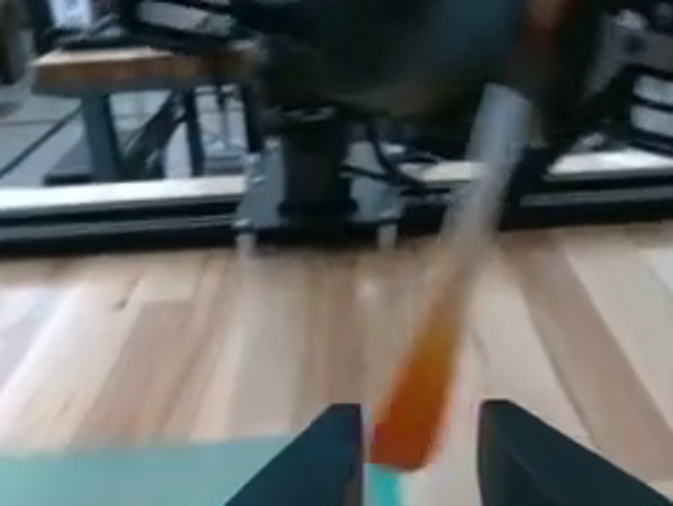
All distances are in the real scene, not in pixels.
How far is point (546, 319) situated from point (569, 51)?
0.954ft

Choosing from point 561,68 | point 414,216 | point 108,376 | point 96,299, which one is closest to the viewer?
point 561,68

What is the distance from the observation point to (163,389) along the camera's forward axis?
0.447m

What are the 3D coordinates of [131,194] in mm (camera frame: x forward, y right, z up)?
(734, -183, 52)

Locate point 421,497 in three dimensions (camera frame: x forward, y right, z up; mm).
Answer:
(349, 37, -107)

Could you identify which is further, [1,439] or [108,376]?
[108,376]

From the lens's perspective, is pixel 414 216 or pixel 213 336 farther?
pixel 414 216

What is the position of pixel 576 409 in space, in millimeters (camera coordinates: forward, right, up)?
(399, 120, -78)

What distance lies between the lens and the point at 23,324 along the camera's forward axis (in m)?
0.533

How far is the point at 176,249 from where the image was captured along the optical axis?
63.4cm

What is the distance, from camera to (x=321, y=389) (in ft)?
1.427

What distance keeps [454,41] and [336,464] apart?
0.459 ft

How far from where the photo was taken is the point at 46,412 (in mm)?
434

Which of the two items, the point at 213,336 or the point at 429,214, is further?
the point at 429,214

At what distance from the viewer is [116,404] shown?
0.437 m

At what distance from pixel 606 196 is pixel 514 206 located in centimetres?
7.4

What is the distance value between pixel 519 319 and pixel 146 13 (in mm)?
325

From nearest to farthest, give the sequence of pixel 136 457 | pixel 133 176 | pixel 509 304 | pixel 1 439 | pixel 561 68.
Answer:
1. pixel 561 68
2. pixel 136 457
3. pixel 1 439
4. pixel 509 304
5. pixel 133 176

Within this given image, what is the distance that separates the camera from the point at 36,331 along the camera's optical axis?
1.718 feet

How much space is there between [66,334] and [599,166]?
0.449 m

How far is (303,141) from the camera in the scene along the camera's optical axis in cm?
61.3

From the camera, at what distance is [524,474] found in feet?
0.270
